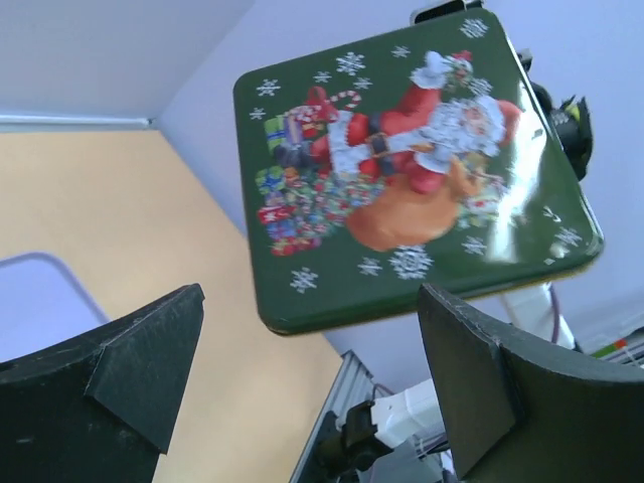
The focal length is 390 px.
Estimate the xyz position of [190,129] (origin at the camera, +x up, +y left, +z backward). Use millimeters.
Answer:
(279, 318, -930)

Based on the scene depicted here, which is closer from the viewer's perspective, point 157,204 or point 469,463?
point 469,463

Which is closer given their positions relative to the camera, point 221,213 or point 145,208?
point 145,208

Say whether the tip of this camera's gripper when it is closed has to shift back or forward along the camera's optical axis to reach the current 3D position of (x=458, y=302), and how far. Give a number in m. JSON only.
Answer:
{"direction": "back", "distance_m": 0.032}

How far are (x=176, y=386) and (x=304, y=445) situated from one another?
658mm

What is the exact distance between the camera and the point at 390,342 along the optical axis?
0.954 meters

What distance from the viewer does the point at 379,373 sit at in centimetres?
98.3

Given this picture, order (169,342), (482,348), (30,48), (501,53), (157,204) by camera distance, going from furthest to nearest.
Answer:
(157,204) → (30,48) → (501,53) → (169,342) → (482,348)

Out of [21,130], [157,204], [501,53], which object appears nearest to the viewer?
[501,53]

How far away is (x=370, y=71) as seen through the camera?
0.741ft

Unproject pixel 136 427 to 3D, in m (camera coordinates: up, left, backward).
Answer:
(-0.045, 0.047, -0.097)

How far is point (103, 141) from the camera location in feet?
2.562

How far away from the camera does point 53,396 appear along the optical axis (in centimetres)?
6.8

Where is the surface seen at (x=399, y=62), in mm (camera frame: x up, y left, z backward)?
(106, -43, -224)

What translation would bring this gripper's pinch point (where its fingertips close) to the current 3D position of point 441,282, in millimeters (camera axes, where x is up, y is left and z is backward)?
(0, -59, -30)

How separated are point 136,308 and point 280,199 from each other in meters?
0.494

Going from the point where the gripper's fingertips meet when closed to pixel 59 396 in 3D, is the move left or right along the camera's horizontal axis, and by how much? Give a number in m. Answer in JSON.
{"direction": "left", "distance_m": 0.042}

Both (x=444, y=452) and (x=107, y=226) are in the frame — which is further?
(x=444, y=452)

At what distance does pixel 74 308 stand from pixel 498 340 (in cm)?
58.4

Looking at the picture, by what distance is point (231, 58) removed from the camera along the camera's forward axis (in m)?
0.858

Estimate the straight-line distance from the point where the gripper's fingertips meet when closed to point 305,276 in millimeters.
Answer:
45

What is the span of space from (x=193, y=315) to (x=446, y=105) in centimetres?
16.6

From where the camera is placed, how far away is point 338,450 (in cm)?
67.8

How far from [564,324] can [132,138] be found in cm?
87.6

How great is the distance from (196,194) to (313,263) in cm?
78.9

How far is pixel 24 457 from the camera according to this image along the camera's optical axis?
0.211 ft

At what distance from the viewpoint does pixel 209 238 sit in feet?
2.797
